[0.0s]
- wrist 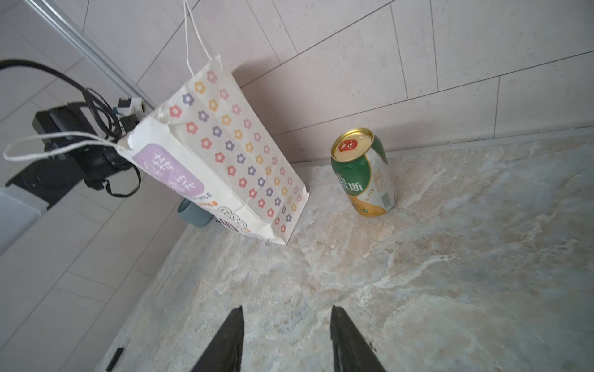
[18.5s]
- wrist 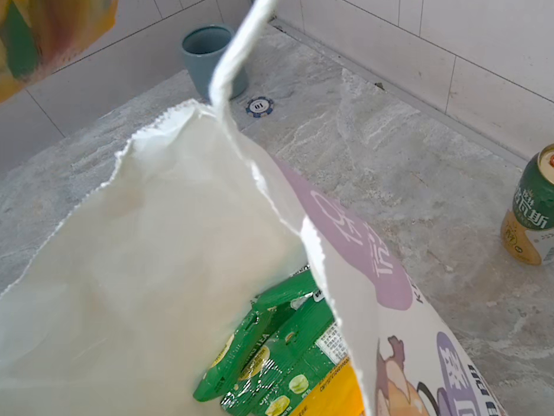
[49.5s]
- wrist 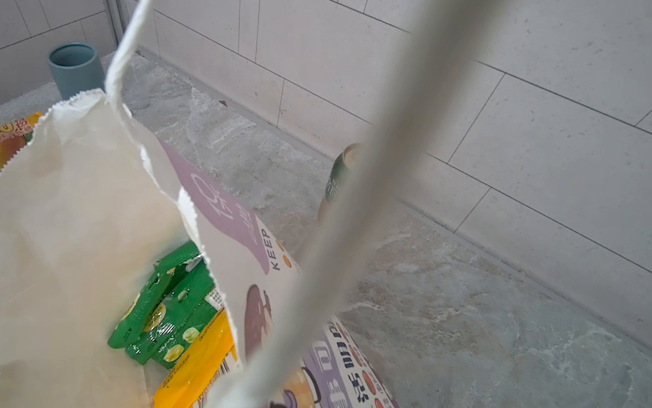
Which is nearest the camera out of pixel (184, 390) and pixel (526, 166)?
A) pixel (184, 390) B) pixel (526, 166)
A
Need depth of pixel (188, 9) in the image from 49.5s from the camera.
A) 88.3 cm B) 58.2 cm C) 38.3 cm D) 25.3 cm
B
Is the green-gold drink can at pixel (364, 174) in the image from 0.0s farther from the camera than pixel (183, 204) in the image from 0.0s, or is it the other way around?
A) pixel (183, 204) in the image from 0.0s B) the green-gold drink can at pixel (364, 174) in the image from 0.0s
A
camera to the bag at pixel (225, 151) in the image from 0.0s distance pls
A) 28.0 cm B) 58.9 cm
A
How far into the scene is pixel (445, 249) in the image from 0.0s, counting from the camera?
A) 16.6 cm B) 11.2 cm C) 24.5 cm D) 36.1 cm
C
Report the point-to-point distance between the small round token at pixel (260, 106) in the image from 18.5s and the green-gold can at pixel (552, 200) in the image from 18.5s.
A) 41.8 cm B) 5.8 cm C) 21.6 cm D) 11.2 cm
A
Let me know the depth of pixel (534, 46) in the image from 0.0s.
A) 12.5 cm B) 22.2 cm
B
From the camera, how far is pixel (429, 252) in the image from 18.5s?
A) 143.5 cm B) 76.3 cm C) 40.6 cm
C
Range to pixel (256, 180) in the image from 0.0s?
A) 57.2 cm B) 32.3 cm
B
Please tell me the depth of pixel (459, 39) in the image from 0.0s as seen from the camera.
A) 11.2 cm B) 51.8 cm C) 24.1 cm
C
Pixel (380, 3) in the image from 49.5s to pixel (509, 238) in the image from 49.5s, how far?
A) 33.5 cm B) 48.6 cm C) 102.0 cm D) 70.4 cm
A
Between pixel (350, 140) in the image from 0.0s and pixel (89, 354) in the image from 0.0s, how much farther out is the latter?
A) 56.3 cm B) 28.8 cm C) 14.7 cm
B
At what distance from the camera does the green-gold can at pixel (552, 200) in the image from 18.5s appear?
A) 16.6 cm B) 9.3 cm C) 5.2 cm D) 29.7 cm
D
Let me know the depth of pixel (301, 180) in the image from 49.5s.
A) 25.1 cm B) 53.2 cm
B
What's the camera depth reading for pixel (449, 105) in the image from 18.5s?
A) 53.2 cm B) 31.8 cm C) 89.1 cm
A
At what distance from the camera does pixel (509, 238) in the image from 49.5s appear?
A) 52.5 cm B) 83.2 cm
A
